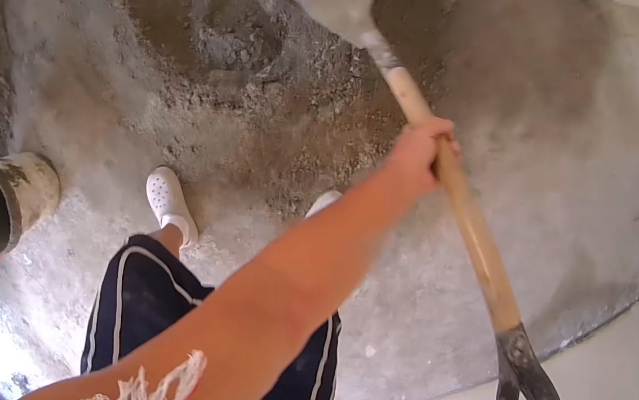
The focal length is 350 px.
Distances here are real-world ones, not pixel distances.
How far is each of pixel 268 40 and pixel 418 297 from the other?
1017mm

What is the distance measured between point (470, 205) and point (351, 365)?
3.699 ft

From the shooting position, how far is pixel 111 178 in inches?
39.56

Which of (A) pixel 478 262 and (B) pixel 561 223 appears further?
(B) pixel 561 223

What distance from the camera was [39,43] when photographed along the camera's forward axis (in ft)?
2.652

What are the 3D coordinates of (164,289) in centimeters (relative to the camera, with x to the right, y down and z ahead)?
(-28.3, 17.1, 58.6)

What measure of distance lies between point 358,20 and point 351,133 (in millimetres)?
379

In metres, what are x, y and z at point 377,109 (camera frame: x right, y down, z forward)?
(0.166, -0.246, 0.927)

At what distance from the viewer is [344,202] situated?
0.352 metres

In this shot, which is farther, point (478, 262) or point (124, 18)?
point (124, 18)

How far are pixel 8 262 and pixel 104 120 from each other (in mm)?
918

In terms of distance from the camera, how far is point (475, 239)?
15.36 inches

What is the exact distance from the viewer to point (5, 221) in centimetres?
69.5

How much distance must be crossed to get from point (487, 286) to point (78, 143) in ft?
3.964

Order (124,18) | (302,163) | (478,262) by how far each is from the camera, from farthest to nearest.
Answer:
(302,163), (124,18), (478,262)

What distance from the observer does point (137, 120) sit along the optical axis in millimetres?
909

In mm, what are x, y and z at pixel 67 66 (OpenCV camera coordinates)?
(-816, -450, 862)

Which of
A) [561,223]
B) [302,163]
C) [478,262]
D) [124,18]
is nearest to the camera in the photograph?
[478,262]

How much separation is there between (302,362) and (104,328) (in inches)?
13.37

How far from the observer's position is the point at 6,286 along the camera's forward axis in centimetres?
113.8

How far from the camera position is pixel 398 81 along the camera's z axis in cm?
50.0

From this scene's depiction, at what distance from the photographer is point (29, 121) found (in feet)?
2.943
